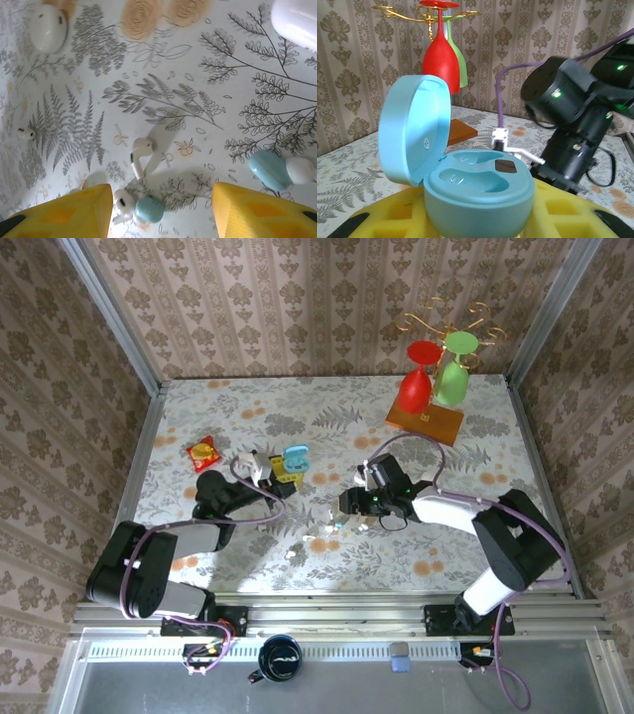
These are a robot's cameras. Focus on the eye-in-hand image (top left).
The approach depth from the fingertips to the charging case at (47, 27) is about 14.6 cm.
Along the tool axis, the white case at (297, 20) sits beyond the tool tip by 2.3 cm.
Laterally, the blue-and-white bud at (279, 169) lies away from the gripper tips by 6.1 cm right.
